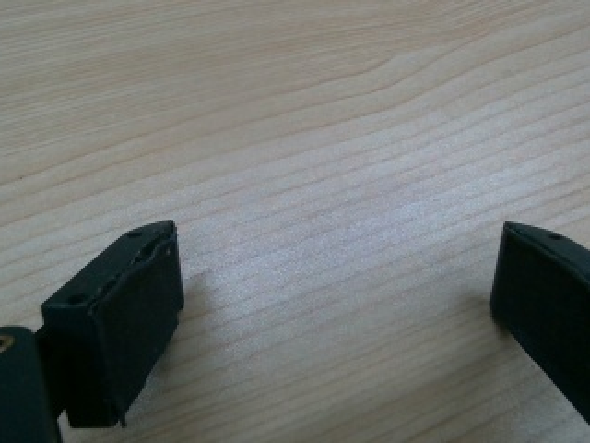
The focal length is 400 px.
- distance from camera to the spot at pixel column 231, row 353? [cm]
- Approx. 9.7 cm.
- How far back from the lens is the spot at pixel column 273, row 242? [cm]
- Approx. 11.1 cm.
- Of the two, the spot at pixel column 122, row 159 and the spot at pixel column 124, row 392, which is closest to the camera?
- The spot at pixel column 124, row 392.
